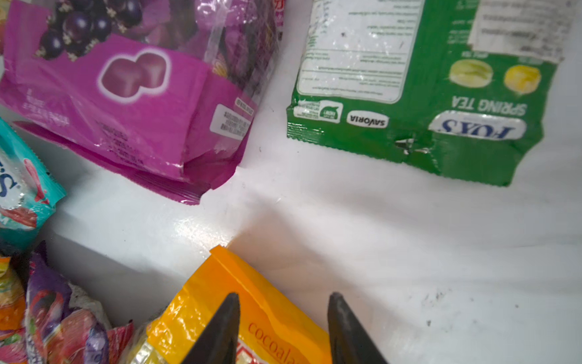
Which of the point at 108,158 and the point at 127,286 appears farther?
the point at 127,286

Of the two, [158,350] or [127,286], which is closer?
[158,350]

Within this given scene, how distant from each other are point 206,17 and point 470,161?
15.0 cm

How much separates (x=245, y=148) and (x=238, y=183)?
2.5cm

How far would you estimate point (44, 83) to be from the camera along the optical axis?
0.367 ft

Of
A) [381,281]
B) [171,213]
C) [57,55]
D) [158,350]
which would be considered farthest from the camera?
[171,213]

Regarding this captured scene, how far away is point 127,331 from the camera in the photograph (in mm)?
160

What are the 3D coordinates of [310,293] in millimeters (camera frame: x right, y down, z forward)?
(14, 76, 165)

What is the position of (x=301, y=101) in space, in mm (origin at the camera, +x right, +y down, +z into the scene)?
(6, -46, 135)

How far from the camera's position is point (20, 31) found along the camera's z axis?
0.111m

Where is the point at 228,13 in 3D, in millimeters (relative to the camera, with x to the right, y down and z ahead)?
(-28, -71, 97)

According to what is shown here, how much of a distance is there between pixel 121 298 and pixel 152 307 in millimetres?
34

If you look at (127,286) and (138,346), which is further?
(127,286)

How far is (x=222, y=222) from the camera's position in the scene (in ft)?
0.566

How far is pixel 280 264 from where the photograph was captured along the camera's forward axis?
0.548 feet

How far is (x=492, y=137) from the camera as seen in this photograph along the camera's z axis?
12.0 centimetres

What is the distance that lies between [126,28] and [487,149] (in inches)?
7.52

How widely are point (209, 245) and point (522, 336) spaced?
211 mm

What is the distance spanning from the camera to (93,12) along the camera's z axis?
0.104 m

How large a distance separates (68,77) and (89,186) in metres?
0.125

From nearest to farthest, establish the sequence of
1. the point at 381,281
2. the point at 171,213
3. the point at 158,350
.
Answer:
1. the point at 158,350
2. the point at 381,281
3. the point at 171,213

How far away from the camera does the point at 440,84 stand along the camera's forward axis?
11.4 cm

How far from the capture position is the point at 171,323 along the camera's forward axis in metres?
0.126
